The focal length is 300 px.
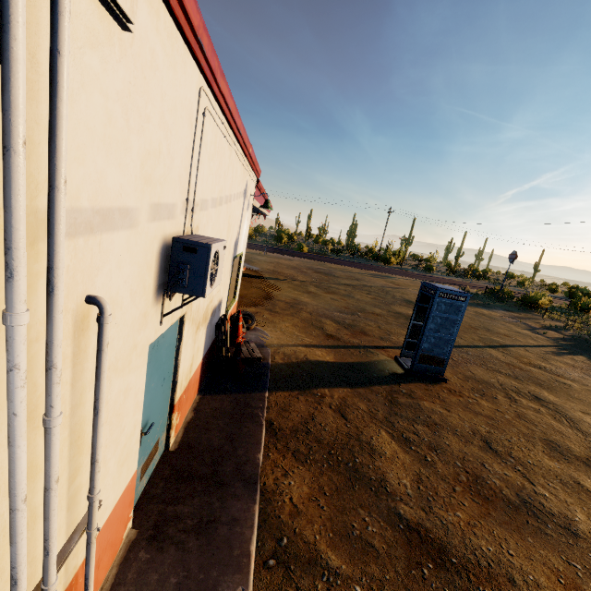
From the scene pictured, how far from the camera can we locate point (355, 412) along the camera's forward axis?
21.0 ft

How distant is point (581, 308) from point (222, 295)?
3803 cm

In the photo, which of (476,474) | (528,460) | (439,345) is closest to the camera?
(476,474)

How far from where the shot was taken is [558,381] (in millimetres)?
10648

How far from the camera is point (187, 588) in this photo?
9.38ft

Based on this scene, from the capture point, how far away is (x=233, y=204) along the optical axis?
5.96 m

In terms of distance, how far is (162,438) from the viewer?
419cm

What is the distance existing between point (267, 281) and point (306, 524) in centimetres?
1551

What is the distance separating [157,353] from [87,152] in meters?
2.32

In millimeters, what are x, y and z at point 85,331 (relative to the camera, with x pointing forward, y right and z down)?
(1770, -1258, 218)

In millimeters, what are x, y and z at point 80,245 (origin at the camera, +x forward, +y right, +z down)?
(1585, -1152, -270)

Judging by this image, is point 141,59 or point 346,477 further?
point 346,477

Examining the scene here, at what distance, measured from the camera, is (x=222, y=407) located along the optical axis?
5621mm

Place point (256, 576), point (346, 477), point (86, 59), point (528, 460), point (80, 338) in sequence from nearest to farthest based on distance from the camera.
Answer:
point (86, 59), point (80, 338), point (256, 576), point (346, 477), point (528, 460)

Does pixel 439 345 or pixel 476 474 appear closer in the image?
pixel 476 474

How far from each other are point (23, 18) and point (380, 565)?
200 inches

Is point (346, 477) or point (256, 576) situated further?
point (346, 477)

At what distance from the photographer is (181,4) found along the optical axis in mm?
2061

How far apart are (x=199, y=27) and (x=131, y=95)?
1188 millimetres

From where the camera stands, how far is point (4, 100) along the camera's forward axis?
3.11 ft

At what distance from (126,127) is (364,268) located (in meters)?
32.9

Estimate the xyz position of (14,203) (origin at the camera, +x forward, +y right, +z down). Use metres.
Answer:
(1.02, -0.97, -0.32)

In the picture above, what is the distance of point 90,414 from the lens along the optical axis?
199cm
